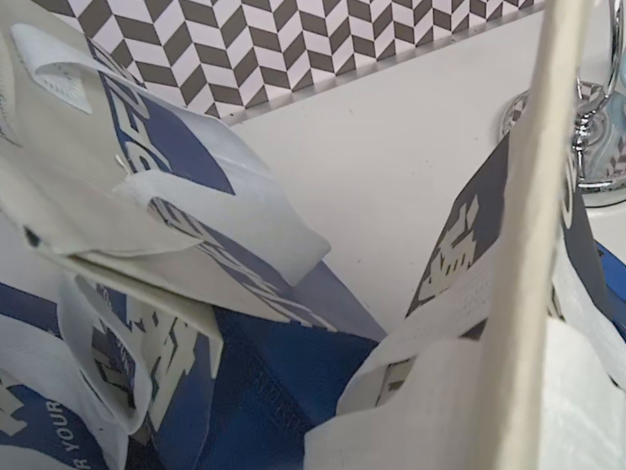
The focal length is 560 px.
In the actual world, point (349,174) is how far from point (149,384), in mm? Around 299 millimetres.
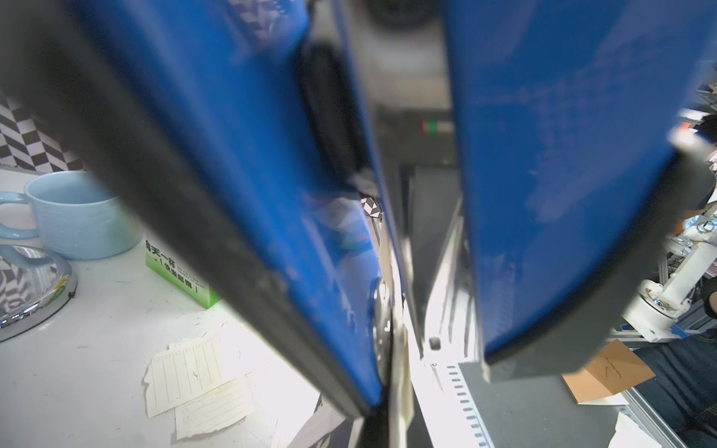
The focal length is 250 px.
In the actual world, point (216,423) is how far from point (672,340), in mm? Around 1196 millimetres.
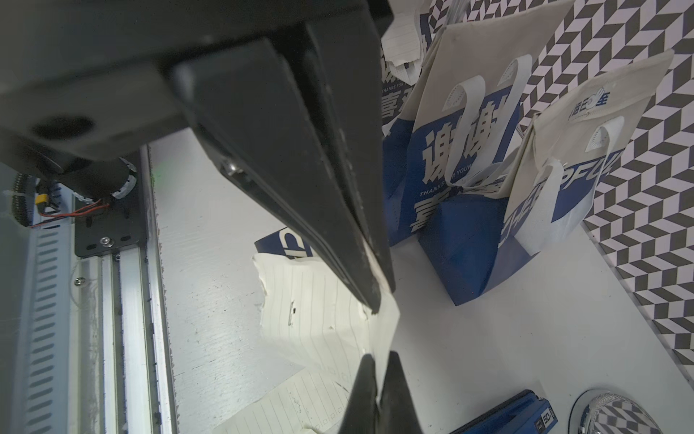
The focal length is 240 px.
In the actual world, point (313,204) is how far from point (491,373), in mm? Around 407 millimetres.
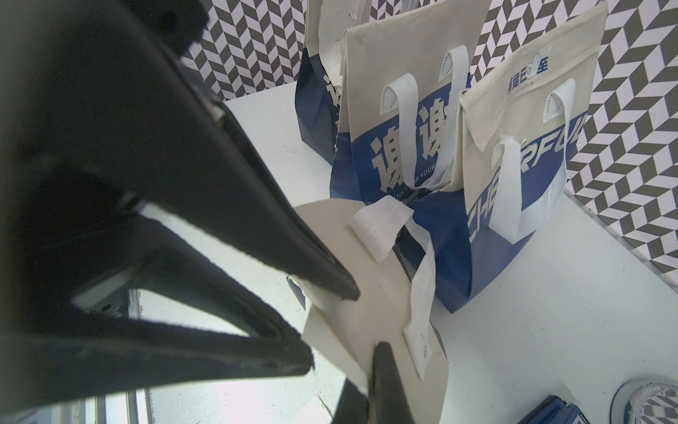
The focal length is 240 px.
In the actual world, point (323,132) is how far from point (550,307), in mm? Around 435 millimetres.
